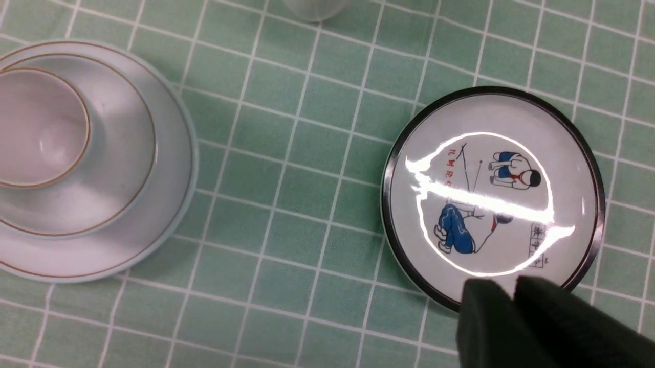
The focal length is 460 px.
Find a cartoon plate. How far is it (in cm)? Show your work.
Location: (511, 128)
Edge pixels: (380, 214), (600, 175)
Size in the image = √((600 − 380)² + (214 − 175)²) = 223 px
Real size ≈ 19.2 cm
Depth = focal length × real size ÷ size in the image = 460 × 19.2 ÷ 223 = 39.6 cm
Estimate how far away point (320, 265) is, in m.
0.379
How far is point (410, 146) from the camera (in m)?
0.381
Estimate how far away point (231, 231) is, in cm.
37.2
